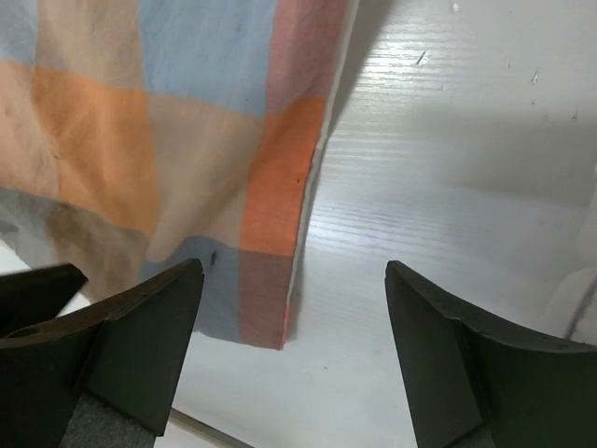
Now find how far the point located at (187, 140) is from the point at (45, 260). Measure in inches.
About 8 inches.
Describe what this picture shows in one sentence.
A checked cloth in orange, tan and grey-blue lies on a white surface, with two dark gripper fingers reaching in from the bottom of the view.
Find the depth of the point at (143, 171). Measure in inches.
About 10 inches.
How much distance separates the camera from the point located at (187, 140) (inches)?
About 9 inches.
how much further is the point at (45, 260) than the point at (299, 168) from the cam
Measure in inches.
About 4 inches.
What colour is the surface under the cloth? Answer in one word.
White
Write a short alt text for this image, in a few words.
Gripper above a checked cloth
